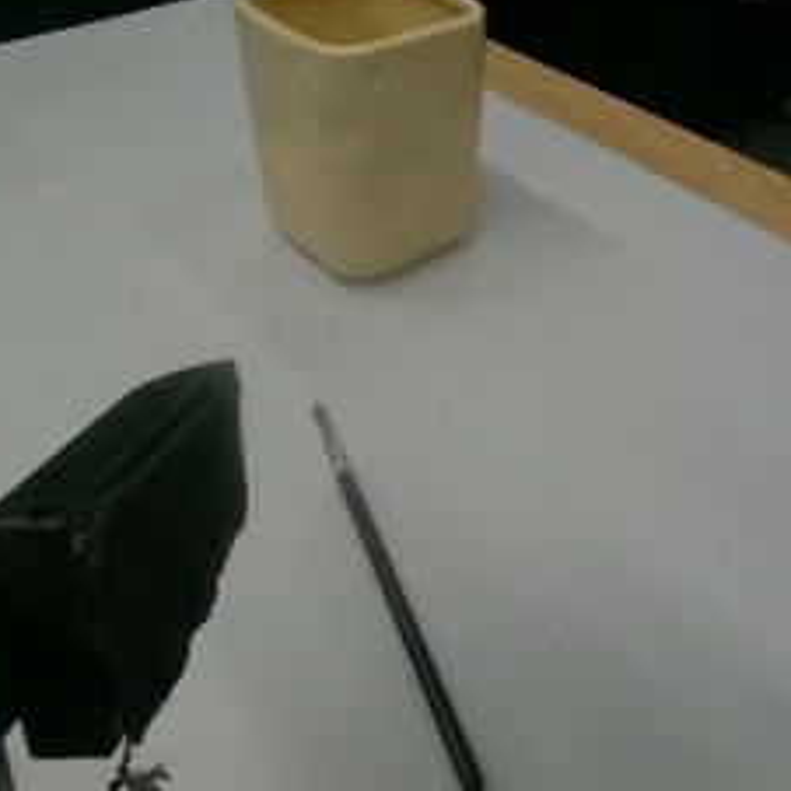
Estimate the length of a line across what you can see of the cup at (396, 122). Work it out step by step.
Physical size ≈ 9.7 cm
Edge pixels: (253, 122), (481, 122)
Size in pixels = 481 - 253 = 228 px
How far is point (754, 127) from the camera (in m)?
1.852
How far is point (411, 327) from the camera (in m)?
0.335
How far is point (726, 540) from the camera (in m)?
0.262
